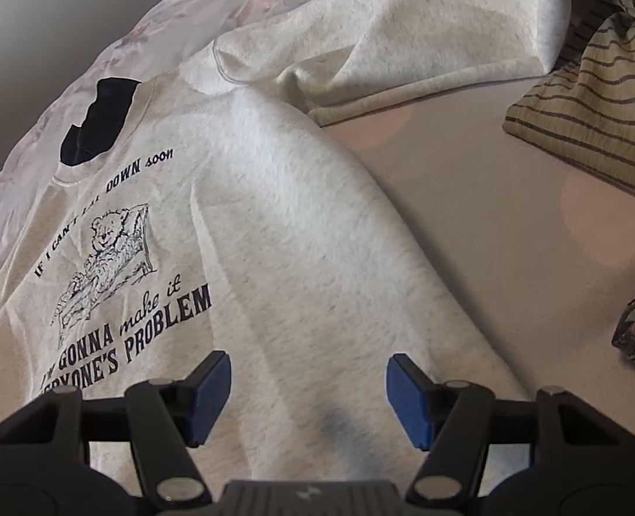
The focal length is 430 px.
Input: Which one is more distant from the lens: the surface at (x=36, y=139) or the surface at (x=187, y=204)?
A) the surface at (x=36, y=139) B) the surface at (x=187, y=204)
Output: A
Input: Estimate the real-world distance between the surface at (x=277, y=291) and the surface at (x=187, y=204).
A) 13.5 cm B) 1.6 cm C) 3.2 cm D) 6.6 cm
Output: A
Input: Depth reading at the surface at (x=470, y=255)?
A) 2.0 cm B) 4.4 cm C) 21.1 cm D) 9.6 cm
Output: C
